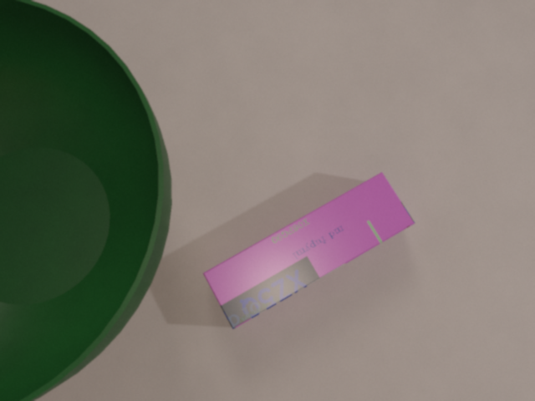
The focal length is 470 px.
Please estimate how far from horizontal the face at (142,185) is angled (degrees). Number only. 42
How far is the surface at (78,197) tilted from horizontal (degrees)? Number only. 0
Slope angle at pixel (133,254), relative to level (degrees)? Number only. 42
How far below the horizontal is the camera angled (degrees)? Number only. 77
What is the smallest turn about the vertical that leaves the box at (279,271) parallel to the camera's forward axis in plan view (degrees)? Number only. 62
